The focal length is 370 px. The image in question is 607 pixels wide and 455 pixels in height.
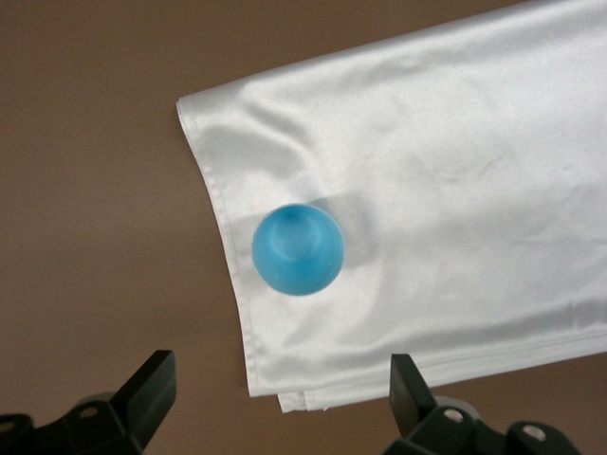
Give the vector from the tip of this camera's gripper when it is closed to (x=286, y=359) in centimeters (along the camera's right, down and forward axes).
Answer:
(-1.1, 7.5, 22.8)

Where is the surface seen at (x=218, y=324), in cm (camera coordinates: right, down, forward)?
(-9.5, 10.1, 39.8)

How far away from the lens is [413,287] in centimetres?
38.0

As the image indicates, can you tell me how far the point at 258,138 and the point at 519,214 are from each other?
0.271 m

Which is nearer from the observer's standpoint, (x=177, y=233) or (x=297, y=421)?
(x=177, y=233)

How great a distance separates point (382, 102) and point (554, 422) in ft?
1.276

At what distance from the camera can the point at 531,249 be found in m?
0.370

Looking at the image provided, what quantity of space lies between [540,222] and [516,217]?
0.96 inches

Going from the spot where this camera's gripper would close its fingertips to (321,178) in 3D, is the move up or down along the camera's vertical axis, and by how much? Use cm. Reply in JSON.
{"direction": "up", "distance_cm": 11.5}

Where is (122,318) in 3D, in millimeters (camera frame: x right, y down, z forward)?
(-202, 96, 401)

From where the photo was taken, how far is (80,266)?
0.395m

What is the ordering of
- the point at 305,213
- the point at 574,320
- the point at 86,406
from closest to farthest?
the point at 86,406 → the point at 305,213 → the point at 574,320

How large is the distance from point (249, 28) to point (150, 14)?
0.099 metres

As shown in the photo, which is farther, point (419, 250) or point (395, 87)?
point (419, 250)

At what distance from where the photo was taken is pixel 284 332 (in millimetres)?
391

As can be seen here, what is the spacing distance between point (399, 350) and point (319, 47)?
1.036 feet

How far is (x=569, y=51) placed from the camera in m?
0.341

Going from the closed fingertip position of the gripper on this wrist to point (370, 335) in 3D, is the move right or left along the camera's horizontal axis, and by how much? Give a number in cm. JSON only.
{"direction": "right", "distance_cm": 7.7}

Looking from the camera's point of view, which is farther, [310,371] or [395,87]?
[310,371]

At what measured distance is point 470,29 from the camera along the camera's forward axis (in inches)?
13.39

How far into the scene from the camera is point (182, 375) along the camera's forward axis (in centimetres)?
40.8

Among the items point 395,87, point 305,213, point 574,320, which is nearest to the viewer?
point 305,213

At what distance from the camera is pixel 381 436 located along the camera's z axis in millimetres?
409

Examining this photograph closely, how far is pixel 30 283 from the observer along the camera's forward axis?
0.400 meters

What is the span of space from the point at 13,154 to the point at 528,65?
0.522m

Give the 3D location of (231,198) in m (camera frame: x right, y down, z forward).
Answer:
(-0.076, -0.034, 0.375)

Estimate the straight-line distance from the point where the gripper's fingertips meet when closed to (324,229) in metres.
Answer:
0.144
